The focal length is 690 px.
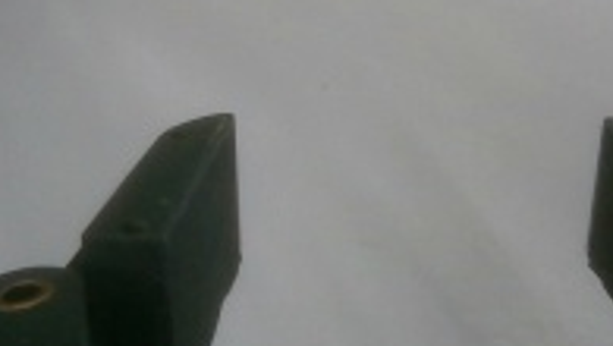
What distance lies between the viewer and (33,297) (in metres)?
0.070

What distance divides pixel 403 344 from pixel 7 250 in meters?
0.121

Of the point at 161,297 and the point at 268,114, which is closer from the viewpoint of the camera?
the point at 161,297

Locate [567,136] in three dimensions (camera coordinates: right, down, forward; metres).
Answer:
(0.082, -0.011, 0.208)

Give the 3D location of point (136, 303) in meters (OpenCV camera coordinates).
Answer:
(-0.017, 0.013, 0.072)

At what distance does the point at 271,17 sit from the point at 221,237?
163 millimetres

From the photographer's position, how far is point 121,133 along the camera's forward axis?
22.8cm

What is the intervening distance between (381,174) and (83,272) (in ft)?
0.477

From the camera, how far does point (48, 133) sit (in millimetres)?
232

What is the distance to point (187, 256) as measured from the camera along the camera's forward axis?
79 mm

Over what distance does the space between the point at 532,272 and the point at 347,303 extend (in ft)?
0.172

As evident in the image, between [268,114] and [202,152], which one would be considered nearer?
[202,152]

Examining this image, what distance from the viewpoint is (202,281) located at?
0.085 m

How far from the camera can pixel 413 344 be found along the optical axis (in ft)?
0.610

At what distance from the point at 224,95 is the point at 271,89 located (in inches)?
0.63

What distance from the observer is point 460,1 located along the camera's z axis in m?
0.237

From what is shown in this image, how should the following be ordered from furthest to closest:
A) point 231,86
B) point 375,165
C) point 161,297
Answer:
point 231,86, point 375,165, point 161,297

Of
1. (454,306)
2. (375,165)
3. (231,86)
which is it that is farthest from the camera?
(231,86)

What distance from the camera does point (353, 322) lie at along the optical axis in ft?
0.625

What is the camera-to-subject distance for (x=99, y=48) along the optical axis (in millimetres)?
246

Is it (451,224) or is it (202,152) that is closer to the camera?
(202,152)

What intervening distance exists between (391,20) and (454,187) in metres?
0.068

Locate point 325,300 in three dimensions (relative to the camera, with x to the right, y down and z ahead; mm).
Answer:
(6, 35, 194)
